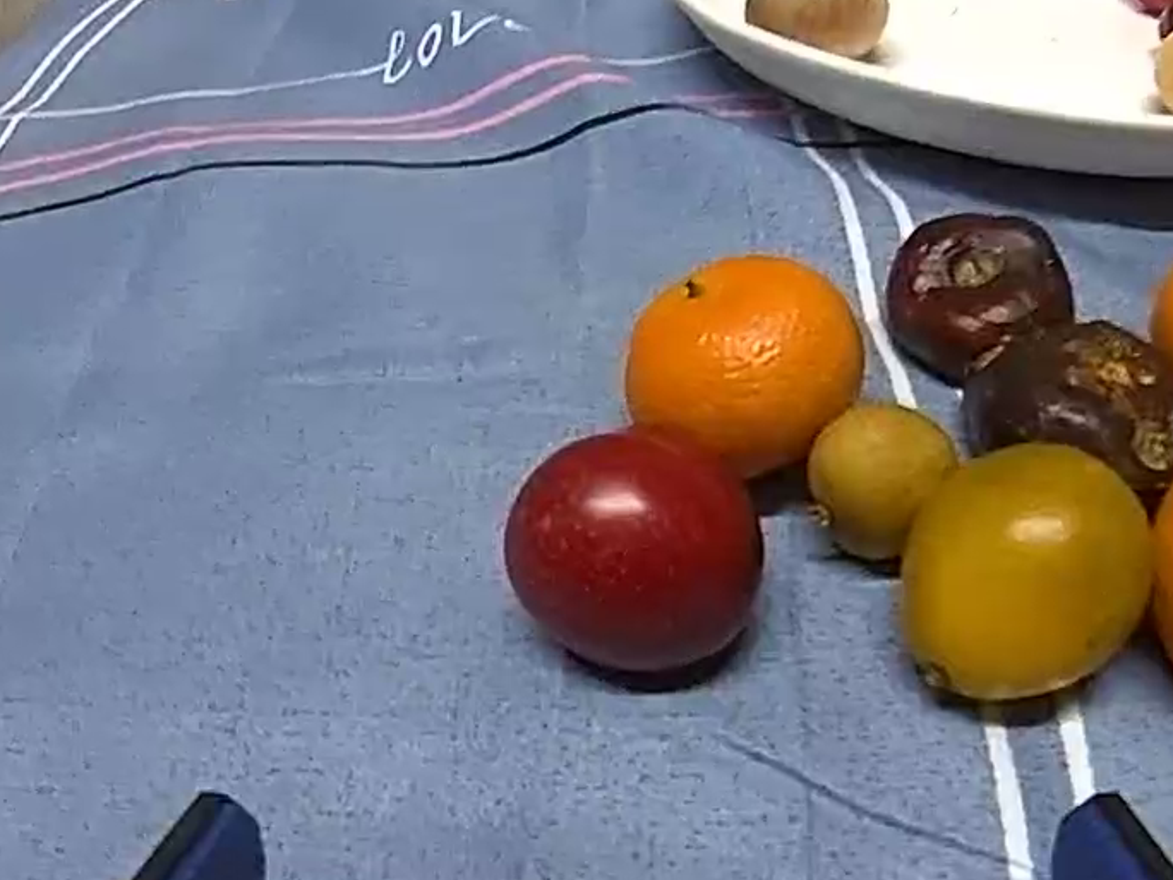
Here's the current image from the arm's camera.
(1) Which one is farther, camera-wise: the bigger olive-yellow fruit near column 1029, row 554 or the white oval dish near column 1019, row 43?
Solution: The white oval dish
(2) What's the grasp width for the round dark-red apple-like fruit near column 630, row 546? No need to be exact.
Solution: 4 centimetres
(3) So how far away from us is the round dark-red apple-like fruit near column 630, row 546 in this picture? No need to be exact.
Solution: 15 centimetres
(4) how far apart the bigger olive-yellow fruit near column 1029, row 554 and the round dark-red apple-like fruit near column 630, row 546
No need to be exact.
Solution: 6 centimetres
